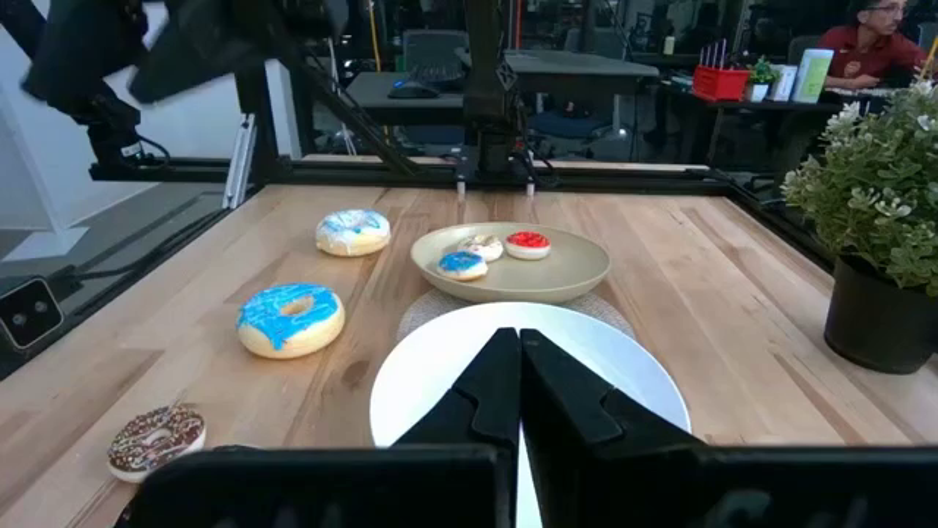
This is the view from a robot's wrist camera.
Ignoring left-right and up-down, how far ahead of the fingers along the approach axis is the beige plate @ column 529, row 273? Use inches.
13.9 in
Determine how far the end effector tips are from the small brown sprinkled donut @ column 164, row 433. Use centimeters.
27.2 cm
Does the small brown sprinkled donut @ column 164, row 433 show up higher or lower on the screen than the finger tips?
lower
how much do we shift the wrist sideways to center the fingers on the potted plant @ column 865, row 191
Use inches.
9.9 in right
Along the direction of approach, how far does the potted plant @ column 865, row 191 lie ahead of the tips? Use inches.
8.8 in
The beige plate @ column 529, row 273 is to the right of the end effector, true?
yes
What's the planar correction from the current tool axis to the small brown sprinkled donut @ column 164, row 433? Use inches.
7.7 in left, 5.3 in down
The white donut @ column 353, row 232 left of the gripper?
yes
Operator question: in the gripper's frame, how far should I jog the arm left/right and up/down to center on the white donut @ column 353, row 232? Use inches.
5.8 in left, 3.7 in down
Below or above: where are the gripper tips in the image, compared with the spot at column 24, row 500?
above
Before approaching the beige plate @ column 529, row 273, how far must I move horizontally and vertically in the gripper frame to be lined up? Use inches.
1.6 in right, 4.7 in down
